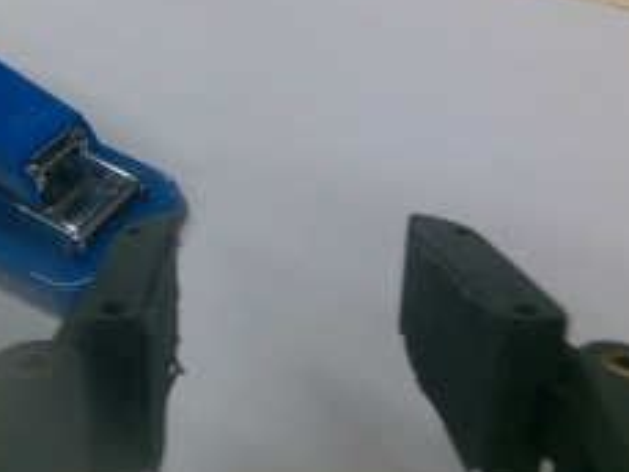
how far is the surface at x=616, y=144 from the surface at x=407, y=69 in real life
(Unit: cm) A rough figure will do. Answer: ~7 cm
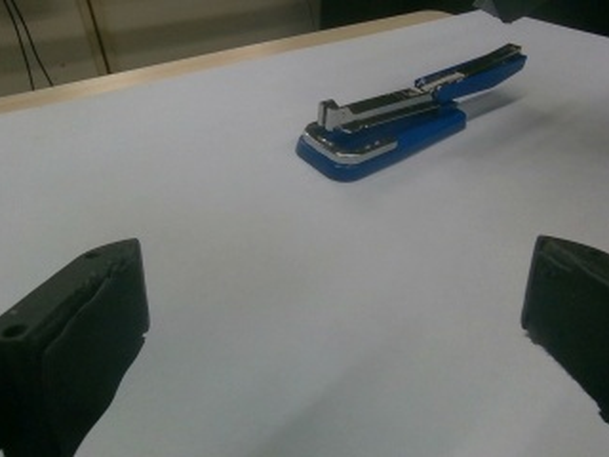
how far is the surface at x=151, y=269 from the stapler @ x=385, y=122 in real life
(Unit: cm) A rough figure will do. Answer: ~18 cm
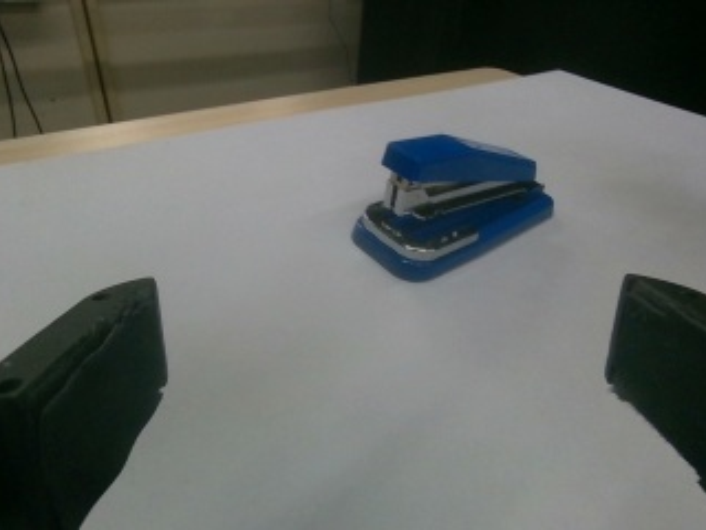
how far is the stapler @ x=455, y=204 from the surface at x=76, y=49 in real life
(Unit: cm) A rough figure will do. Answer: ~132 cm
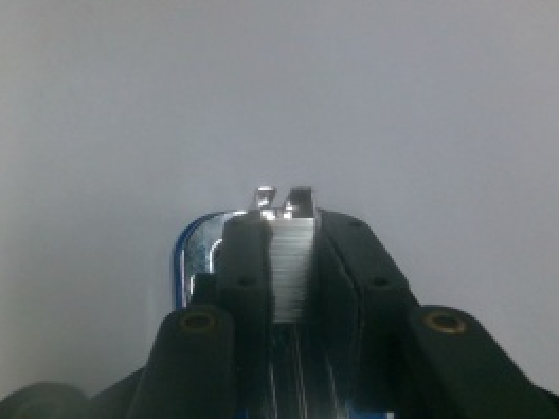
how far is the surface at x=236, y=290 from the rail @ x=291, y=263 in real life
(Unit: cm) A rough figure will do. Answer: ~2 cm
